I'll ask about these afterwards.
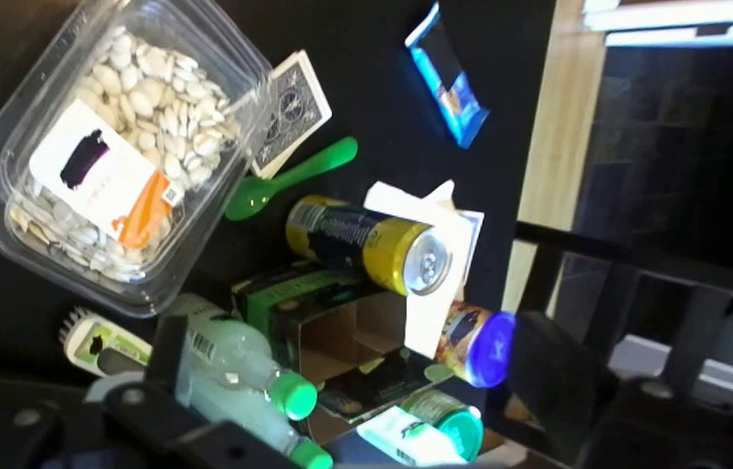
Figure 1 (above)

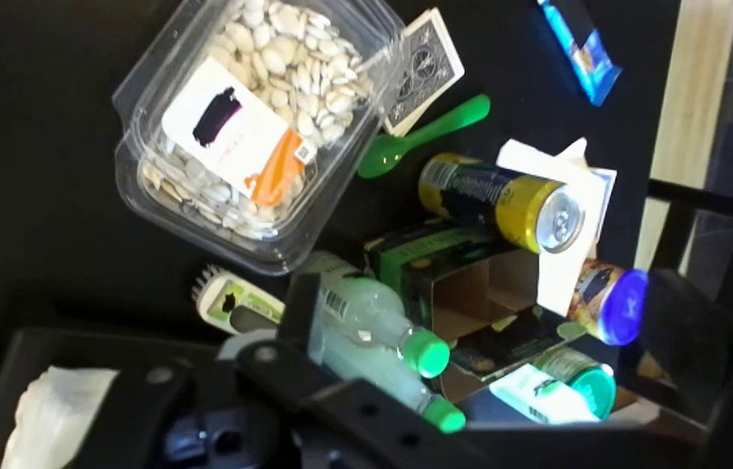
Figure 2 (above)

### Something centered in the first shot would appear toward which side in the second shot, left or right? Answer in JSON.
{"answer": "right"}

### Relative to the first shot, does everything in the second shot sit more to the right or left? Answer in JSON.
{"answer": "right"}

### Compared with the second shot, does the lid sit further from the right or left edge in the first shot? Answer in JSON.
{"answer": "right"}

